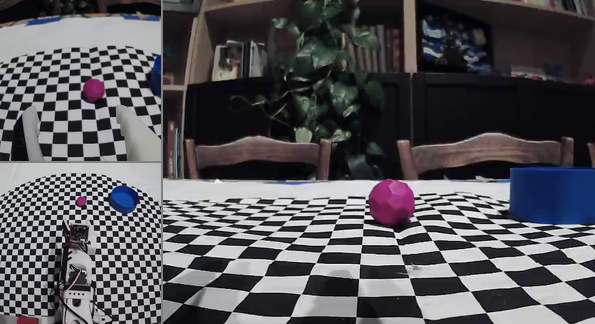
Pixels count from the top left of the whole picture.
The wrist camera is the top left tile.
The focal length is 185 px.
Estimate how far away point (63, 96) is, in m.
0.290
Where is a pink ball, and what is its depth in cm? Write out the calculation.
Location: (93, 89)
Edges: (83, 90), (104, 90)
Size in pixels = 104 - 83 = 21 px
Real size: about 3.2 cm
Distance = focal length * real size / size in pixels = 185 * 3.2 / 21 = 28.2 cm
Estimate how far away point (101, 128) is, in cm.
24.3
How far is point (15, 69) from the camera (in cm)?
34.9
